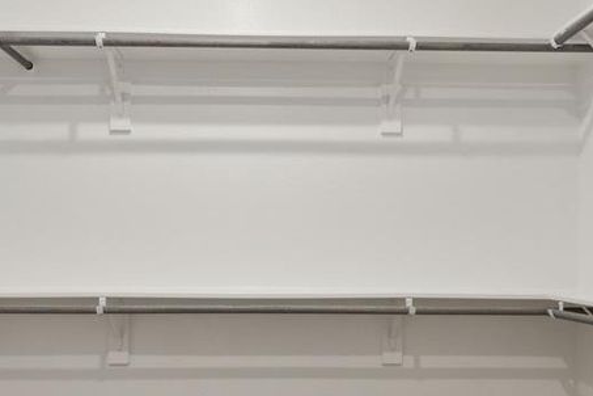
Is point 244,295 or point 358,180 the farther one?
point 358,180

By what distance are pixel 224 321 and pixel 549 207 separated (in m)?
1.60

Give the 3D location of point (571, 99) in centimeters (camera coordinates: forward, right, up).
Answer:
(267, 128, 45)

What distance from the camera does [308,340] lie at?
248 cm

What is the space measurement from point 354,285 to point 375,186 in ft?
1.52

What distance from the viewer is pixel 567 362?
2.55 meters

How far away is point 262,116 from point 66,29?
37.6 inches

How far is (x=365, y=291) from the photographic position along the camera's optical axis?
2242mm

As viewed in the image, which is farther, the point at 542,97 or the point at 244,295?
the point at 542,97

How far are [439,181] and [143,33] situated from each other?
144cm

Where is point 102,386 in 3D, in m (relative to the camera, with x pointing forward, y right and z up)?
(2.40, -0.88, -0.86)

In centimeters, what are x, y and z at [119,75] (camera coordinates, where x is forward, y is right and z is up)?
(251, -80, 54)

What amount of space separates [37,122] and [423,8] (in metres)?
1.84

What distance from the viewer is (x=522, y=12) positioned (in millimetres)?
2678

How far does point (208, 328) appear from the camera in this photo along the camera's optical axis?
8.05 ft

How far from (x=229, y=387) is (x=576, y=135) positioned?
199 centimetres

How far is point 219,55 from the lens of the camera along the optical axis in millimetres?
2432

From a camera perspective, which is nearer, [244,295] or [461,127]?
[244,295]

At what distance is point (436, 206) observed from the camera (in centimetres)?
258

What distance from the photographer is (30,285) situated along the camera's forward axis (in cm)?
241

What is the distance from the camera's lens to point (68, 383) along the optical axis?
2386 mm
